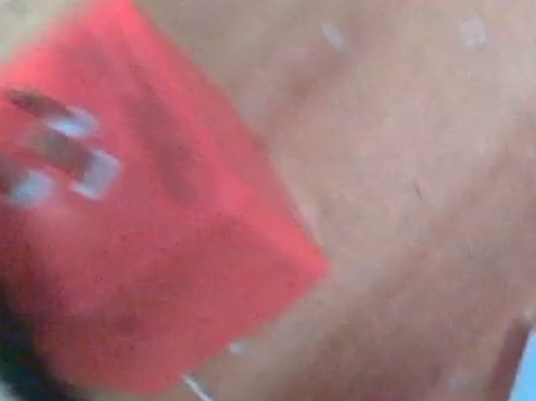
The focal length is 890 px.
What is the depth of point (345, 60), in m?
0.230
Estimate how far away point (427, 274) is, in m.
0.207
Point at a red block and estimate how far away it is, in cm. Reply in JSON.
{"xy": [135, 215], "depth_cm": 16.8}
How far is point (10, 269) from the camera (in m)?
0.168
